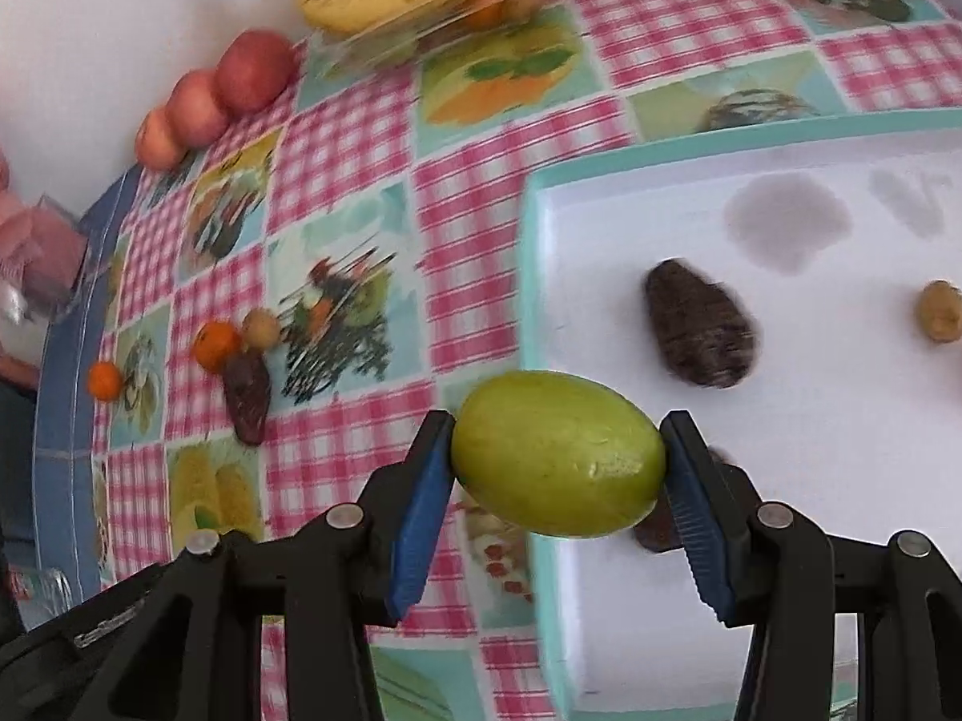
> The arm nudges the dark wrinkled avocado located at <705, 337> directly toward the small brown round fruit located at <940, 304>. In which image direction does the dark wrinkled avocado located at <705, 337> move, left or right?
right
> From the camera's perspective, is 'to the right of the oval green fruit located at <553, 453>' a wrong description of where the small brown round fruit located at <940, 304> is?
no
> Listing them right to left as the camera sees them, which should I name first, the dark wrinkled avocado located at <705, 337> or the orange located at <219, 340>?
the dark wrinkled avocado
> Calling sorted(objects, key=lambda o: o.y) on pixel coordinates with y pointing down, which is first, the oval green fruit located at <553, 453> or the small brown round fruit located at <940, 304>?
the small brown round fruit
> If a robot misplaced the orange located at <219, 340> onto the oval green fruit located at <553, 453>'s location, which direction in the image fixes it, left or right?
left
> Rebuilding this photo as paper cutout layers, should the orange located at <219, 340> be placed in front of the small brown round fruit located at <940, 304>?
no
